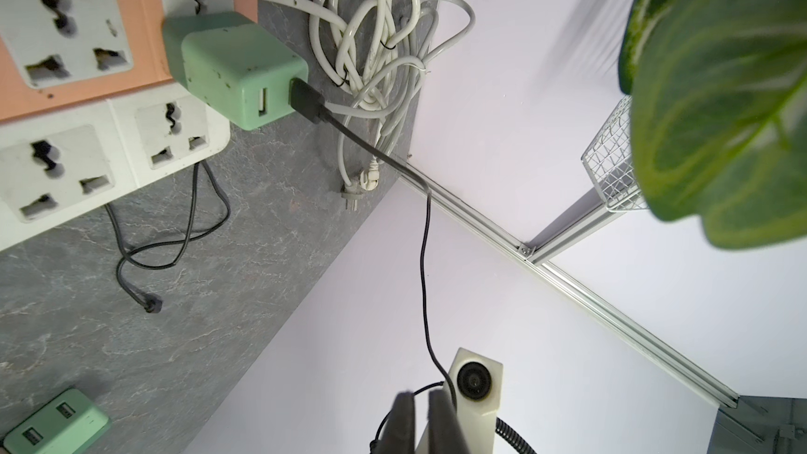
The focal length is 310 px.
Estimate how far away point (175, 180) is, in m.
0.214
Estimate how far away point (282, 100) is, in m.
0.149
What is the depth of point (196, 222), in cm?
25.4
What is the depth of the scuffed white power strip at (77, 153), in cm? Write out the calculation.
Real size ≈ 4.5 cm
Edges: (58, 110), (101, 205)
Size in pixels = √((101 - 58)² + (205 - 110)²) = 104 px
Distance from the camera = focal length · real size / size in pixels = 310 · 4.5 / 104 = 13.4 cm
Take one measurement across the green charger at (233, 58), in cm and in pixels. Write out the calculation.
Real size ≈ 4.3 cm
Edges: (204, 100), (257, 24)
Size in pixels = √((257 - 204)² + (100 - 24)²) = 93 px
